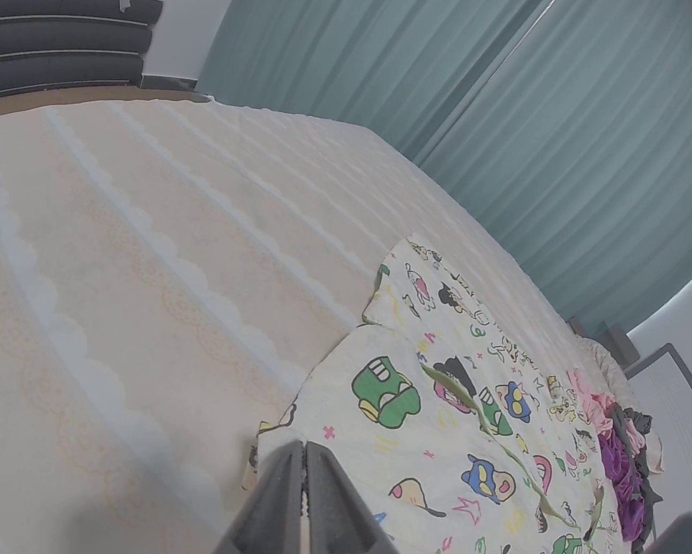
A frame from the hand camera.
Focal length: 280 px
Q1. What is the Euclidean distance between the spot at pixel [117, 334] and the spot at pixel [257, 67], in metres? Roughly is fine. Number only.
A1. 2.07

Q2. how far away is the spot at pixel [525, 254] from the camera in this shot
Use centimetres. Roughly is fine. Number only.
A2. 150

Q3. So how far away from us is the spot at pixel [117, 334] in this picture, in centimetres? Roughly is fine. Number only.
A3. 10

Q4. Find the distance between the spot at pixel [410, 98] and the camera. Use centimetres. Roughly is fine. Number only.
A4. 138

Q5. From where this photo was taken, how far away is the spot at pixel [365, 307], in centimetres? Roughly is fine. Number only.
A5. 23

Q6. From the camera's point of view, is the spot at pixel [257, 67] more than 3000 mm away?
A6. No.

